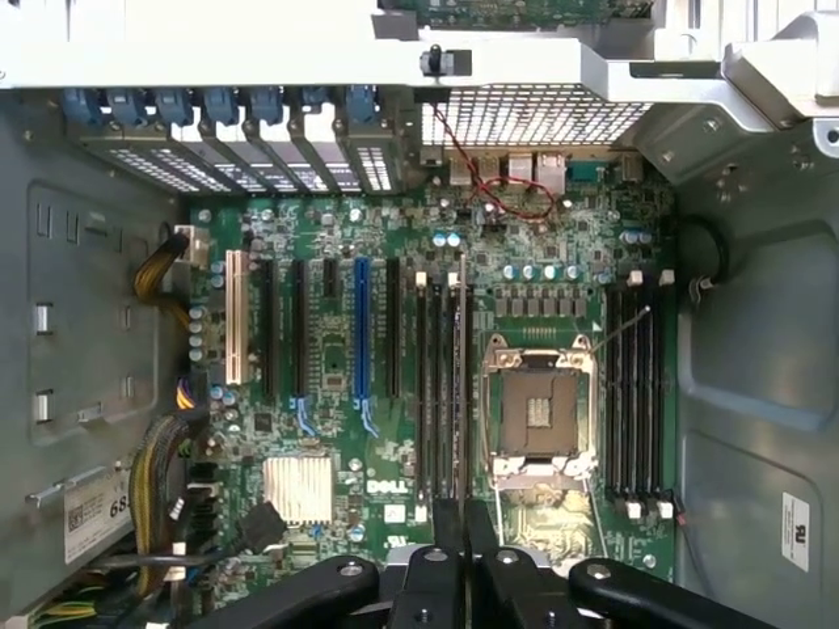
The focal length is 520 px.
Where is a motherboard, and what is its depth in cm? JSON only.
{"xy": [397, 353], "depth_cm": 33.8}
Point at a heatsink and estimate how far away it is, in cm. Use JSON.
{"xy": [298, 481], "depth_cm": 33.7}
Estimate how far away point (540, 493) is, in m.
0.343
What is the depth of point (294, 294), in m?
0.336
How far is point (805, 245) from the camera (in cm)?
22.3
